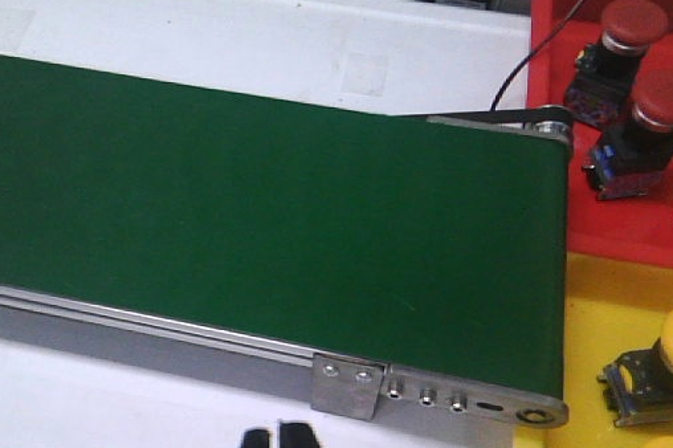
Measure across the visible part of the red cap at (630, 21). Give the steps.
Physical span ≈ 3.6 cm
Edge pixels: (602, 21), (667, 21)
Span in the image = 667 − 602 = 65 px
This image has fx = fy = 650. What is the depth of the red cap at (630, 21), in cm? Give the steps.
Depth = focal length × physical span / span in the image = 650 × 3.6 / 65 = 36.0 cm
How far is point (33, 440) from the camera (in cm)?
35.3
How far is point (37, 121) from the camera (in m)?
0.37
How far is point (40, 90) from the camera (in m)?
0.38
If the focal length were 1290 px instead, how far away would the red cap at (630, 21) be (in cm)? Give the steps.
Depth = focal length × physical span / span in the image = 1290 × 3.6 / 65 = 71.4 cm
